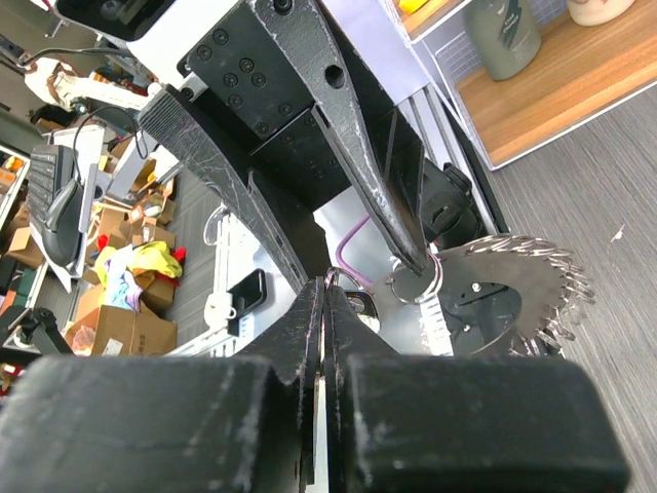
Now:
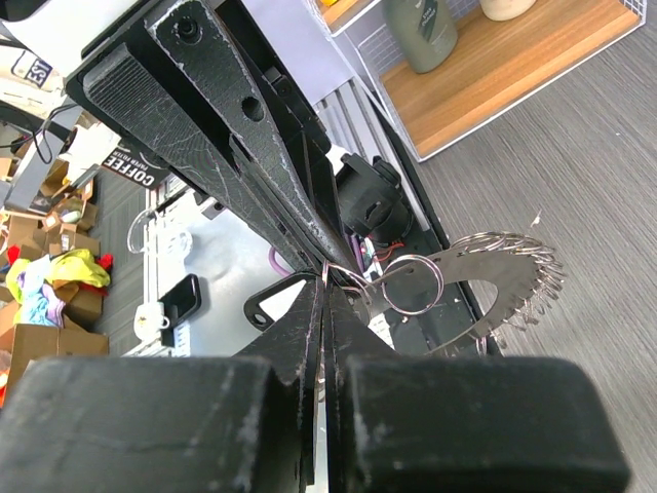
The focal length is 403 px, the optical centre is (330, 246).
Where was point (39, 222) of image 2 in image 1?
[125, 214]
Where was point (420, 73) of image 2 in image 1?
[498, 80]
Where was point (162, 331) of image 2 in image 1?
[229, 320]
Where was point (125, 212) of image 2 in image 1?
[201, 208]
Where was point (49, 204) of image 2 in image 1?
[135, 199]
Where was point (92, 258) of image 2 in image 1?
[168, 250]
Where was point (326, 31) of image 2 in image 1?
[406, 38]
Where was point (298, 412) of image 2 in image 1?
on the gripper
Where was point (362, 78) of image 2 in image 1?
[438, 85]
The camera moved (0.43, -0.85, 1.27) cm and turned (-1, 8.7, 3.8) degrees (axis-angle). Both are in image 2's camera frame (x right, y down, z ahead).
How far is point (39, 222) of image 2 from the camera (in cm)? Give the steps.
Match in image 1: (125, 214)
Lens distortion: small
Corrected for the turn = (125, 214) rotated by (1, -8.7, -3.8) degrees = (38, 221)
Disparity in x = 38 - 39 = -1 px, too small to triangulate
Estimated depth ≈ 296.4 cm
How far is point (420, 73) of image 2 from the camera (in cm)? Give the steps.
Match in image 1: (498, 80)
Lens distortion: small
Corrected for the turn = (498, 80) rotated by (1, -8.7, -3.8) degrees = (420, 71)
Disparity in y = 71 - 73 = -2 px, too small to triangulate
Estimated depth ≈ 60.8 cm
